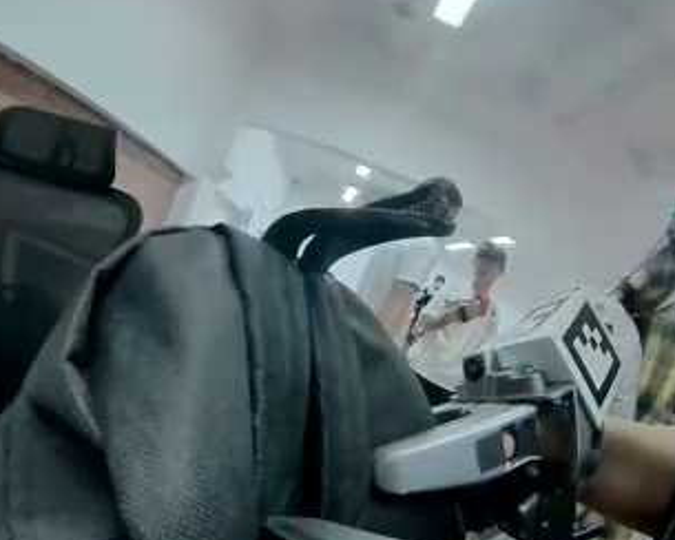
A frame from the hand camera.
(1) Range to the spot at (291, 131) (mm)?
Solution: 3125 mm
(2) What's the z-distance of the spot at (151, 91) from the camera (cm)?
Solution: 177.2 cm
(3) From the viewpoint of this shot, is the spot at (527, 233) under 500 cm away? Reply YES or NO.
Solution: YES
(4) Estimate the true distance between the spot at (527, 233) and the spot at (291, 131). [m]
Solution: 2.393 m
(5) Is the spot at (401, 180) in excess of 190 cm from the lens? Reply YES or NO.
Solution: YES
